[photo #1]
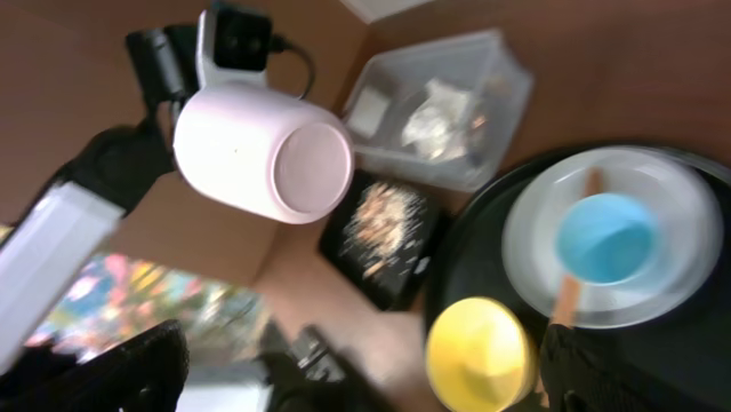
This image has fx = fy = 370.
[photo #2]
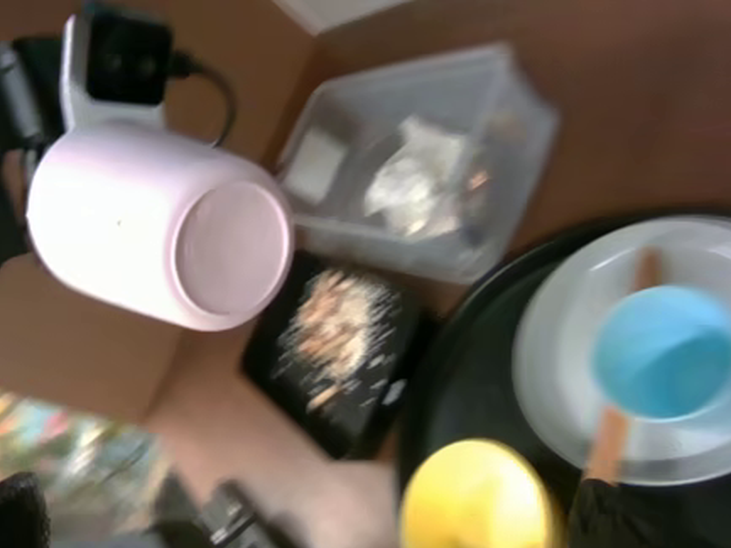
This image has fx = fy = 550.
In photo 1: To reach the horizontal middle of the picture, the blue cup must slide left.
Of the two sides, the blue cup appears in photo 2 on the right.
